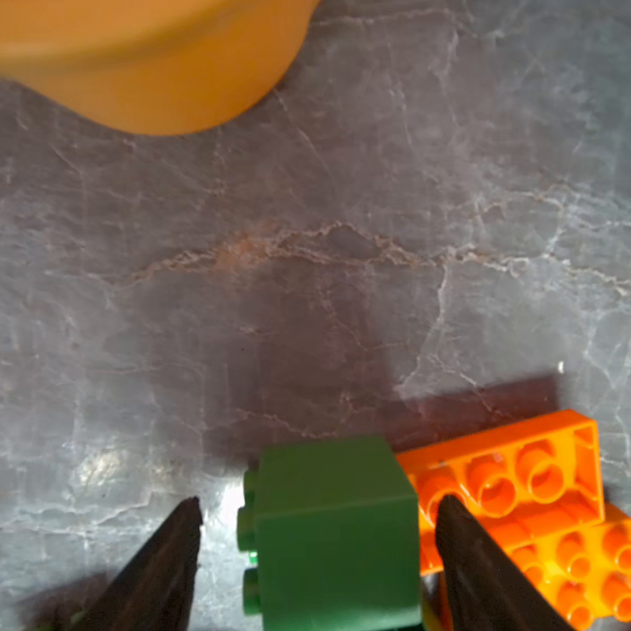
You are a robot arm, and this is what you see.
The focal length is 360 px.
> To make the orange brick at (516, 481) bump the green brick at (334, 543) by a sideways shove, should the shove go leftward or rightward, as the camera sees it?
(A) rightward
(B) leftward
(B) leftward
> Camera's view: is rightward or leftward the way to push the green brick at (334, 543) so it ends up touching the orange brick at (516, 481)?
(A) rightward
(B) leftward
(A) rightward
